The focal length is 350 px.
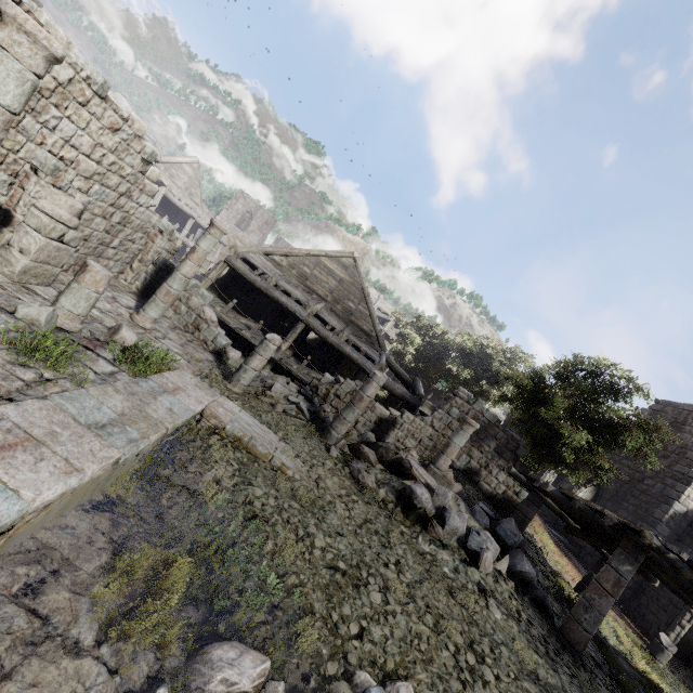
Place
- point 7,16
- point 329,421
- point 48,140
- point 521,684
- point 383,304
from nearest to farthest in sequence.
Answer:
1. point 7,16
2. point 521,684
3. point 48,140
4. point 329,421
5. point 383,304

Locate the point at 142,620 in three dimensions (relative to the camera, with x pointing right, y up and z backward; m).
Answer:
(-2.03, -2.73, -3.44)

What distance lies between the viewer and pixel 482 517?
10.5m

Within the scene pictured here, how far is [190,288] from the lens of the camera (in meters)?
13.3

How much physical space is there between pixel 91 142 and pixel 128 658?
392 inches

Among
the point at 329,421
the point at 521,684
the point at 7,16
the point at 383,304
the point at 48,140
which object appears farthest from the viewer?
the point at 383,304

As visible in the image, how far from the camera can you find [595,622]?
8141 millimetres

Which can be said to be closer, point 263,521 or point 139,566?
point 139,566

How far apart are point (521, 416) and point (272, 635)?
13.1m

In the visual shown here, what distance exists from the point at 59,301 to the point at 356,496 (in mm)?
7991

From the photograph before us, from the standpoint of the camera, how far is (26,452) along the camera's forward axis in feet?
11.8

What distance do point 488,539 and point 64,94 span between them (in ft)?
46.3

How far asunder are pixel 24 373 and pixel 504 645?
9527mm

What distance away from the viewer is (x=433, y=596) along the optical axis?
6.88m

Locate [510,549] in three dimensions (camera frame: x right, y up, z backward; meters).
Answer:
(4.95, -6.12, -10.45)

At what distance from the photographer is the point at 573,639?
818 centimetres

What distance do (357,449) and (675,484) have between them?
1646 cm

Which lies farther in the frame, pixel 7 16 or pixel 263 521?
pixel 263 521

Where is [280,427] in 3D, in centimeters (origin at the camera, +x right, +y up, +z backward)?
(-193, -238, -1020)

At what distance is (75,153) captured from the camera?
7.98 m

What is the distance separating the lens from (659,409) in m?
19.5

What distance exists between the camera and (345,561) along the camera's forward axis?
21.1ft

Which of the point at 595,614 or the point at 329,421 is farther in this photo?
the point at 329,421
